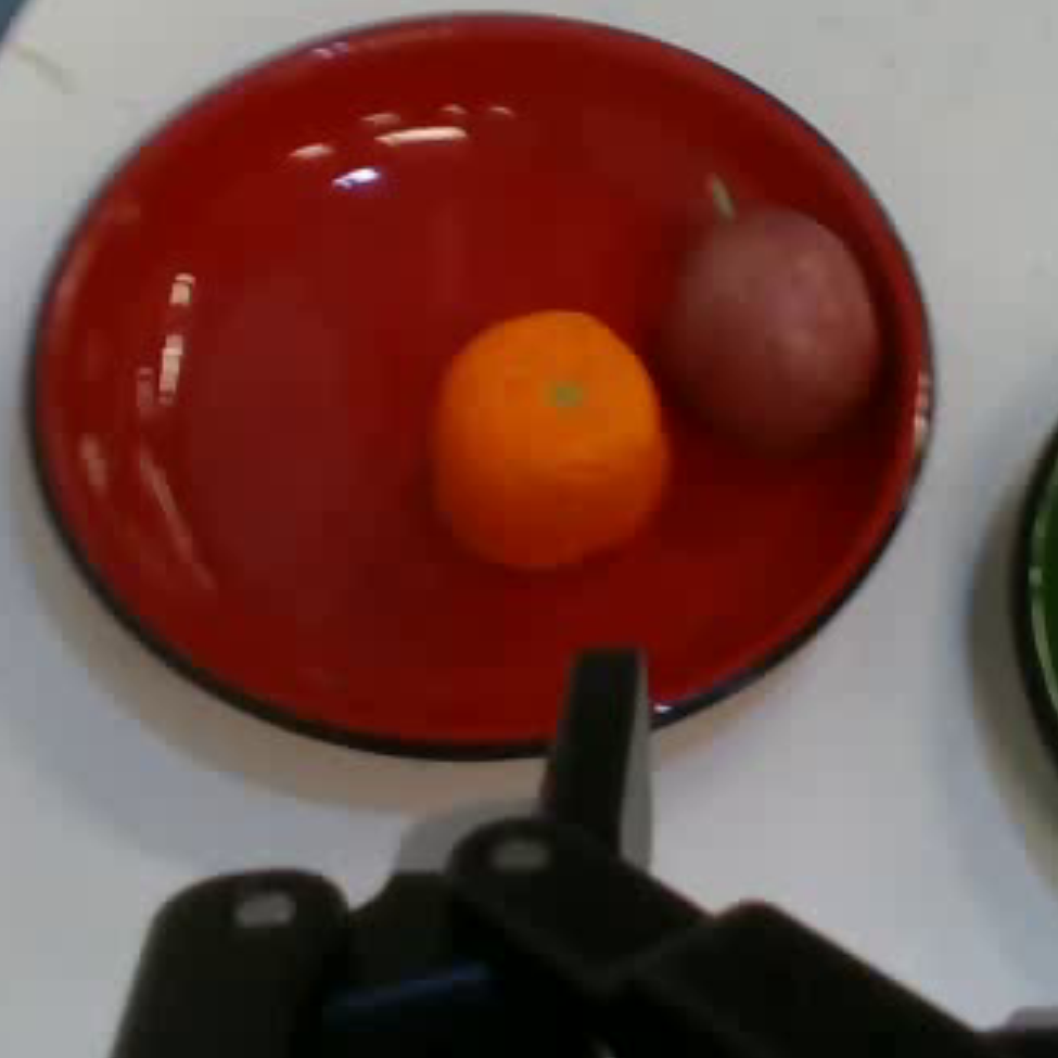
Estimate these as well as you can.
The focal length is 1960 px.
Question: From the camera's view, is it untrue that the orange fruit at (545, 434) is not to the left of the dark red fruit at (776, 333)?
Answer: yes

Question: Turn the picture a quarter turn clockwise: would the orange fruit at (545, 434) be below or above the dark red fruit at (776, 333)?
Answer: above

